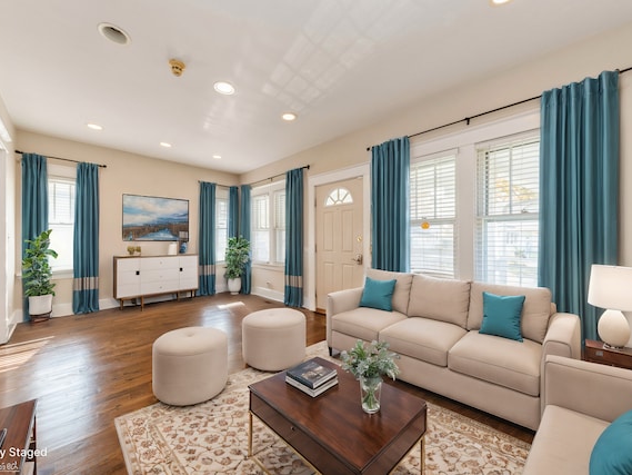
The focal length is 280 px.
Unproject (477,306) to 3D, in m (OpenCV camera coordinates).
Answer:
(1.43, 0.62, 2.63)

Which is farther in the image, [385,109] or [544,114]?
[385,109]

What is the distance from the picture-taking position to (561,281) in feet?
8.16

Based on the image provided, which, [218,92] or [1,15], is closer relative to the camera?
[1,15]

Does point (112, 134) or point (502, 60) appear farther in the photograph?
point (112, 134)

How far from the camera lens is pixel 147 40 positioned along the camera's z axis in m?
2.19

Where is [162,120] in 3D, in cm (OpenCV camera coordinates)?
(-205, -155, 367)

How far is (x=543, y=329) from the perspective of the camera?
7.49 feet

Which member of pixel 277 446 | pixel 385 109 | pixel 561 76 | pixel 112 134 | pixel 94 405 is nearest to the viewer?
pixel 277 446

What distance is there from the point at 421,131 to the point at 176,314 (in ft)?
14.5

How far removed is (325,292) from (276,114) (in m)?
2.75

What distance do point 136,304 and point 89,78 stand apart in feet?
12.5

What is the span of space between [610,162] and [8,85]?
5.57m

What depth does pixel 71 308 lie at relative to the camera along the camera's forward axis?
440 centimetres

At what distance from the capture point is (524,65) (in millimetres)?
2700

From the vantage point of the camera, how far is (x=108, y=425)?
185 cm

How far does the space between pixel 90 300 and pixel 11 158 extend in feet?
7.67

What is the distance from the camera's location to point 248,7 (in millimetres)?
1893

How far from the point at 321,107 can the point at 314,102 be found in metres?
0.14

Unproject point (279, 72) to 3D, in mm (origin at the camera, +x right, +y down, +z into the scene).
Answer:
(-356, -1552, 2666)

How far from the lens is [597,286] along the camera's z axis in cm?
198

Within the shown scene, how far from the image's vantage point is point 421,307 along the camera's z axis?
2.89m

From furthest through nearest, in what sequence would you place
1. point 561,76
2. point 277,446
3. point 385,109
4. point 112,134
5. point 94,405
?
point 112,134 → point 385,109 → point 561,76 → point 94,405 → point 277,446
